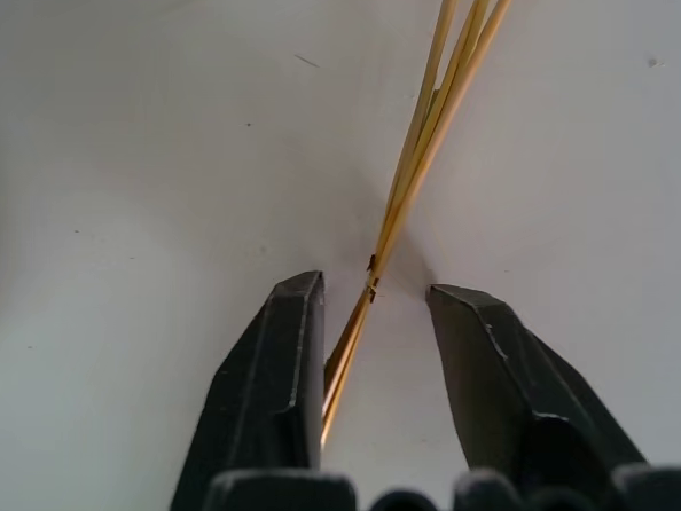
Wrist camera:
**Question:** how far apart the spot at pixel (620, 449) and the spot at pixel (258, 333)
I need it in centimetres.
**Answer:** 5.4

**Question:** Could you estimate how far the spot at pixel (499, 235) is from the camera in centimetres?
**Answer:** 10.4

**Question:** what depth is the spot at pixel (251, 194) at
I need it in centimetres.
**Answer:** 10.7

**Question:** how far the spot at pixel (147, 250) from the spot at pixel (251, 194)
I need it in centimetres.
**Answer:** 2.8

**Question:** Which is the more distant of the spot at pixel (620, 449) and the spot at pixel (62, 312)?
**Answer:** spot at pixel (62, 312)

